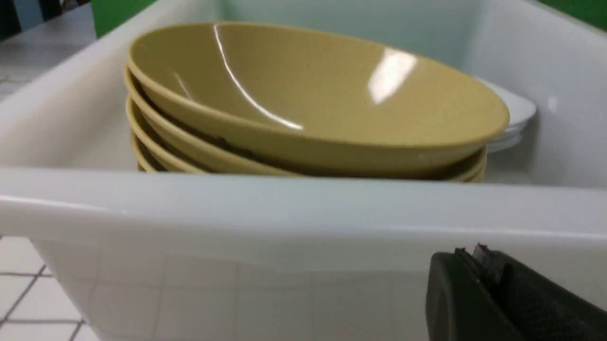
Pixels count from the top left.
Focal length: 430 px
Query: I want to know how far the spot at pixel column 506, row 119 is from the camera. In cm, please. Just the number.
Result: 23.7
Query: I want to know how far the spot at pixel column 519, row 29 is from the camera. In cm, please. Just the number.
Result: 47.9
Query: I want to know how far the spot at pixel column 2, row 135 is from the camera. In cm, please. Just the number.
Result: 17.7
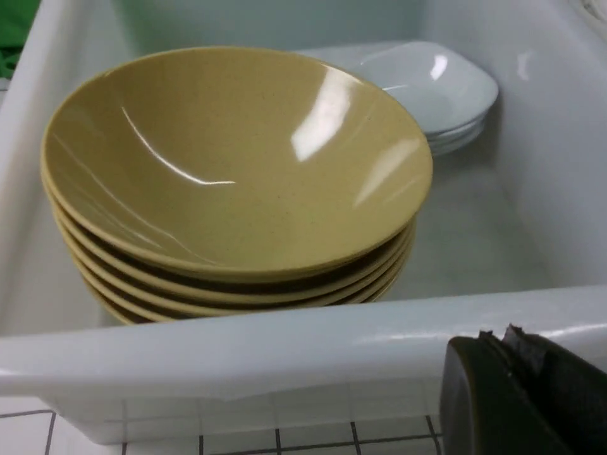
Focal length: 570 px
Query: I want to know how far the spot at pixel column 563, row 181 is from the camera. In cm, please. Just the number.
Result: 42.4
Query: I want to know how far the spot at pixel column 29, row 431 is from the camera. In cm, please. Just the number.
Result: 36.2
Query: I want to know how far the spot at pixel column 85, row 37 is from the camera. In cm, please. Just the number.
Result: 49.6
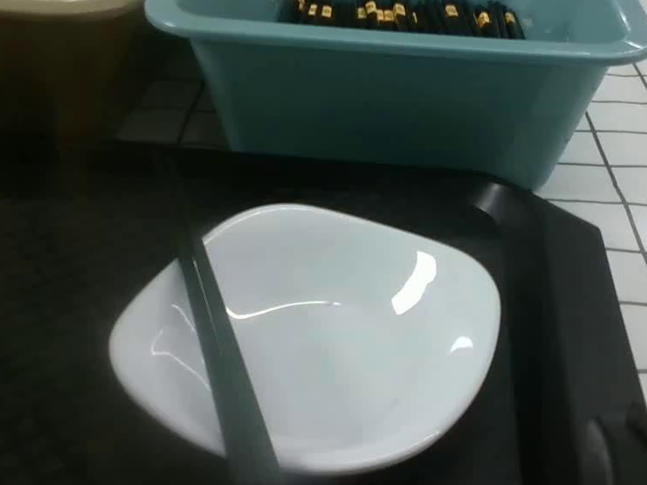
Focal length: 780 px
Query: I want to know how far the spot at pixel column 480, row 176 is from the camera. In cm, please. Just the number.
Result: 39.6
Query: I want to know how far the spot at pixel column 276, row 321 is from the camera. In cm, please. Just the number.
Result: 32.4
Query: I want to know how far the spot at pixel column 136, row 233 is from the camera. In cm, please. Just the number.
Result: 37.8
